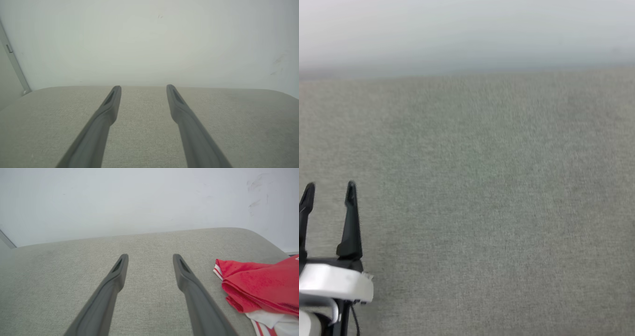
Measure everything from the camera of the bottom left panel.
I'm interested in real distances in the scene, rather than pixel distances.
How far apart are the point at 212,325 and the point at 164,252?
25.8 centimetres

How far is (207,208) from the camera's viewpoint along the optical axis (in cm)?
51.8

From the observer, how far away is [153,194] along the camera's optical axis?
0.498 meters

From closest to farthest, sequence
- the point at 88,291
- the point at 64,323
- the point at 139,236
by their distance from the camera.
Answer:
the point at 64,323, the point at 88,291, the point at 139,236

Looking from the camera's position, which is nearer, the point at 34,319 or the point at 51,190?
the point at 34,319

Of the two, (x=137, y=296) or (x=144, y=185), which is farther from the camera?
(x=144, y=185)

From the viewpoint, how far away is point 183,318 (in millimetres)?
175

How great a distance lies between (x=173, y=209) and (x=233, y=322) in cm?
47.2

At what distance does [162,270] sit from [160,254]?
0.057 metres

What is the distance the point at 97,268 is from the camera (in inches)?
11.21

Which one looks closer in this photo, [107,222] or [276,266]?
[276,266]

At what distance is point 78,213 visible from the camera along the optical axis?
22.52 inches

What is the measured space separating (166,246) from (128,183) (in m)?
0.341

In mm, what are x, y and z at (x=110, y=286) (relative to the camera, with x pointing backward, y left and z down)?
(-72, 25, 23)

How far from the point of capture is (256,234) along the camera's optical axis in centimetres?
37.0

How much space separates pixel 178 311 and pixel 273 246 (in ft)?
1.113

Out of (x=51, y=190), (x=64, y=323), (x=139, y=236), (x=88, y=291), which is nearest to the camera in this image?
(x=64, y=323)

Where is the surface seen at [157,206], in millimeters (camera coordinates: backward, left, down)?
(-527, -41, -203)

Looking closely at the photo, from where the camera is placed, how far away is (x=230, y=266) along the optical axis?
222 millimetres

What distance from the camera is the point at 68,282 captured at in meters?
0.258

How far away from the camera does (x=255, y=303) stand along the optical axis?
158 mm

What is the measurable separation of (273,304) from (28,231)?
1056mm

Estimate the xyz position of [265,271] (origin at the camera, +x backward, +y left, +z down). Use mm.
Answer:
(-185, -197, 36)
